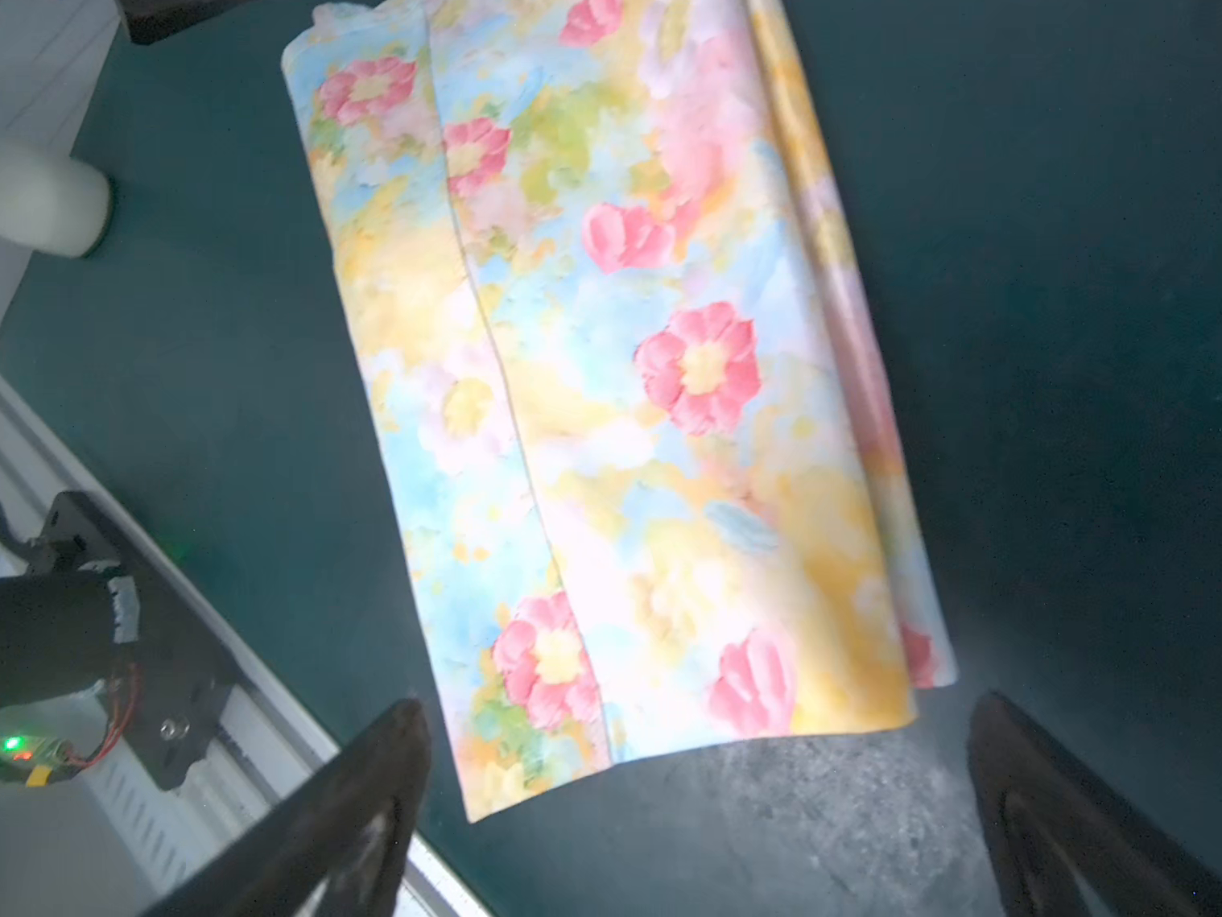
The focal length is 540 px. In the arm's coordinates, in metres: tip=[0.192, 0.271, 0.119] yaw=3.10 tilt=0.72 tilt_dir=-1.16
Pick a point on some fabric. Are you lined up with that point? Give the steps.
Fabric: pixel (603, 287)
Where the gripper would land if it went straight down: (775, 642)
Error right in the image ≈ -0.059 m
Error up in the image ≈ 0.113 m
Image right, in the arm's axes = (cos(yaw), sin(yaw)) = (cos(3.10), sin(3.10)) = (-0.999, 0.042)
Image up, in the arm's axes = (-sin(yaw), cos(yaw)) = (-0.042, -0.999)
Move = error right × image right + error up × image up = -0.059 × (-0.999, 0.042) + 0.113 × (-0.042, -0.999) = (0.054, -0.115) m
Target = tip + move = (0.192, 0.271) + (0.054, -0.115) = (0.246, 0.156) m
Distance to move = √(0.054² + (-0.115)²) = 0.127 m
Lined up (within 0.02 m)? 0.127 ≥ 0.02, so no
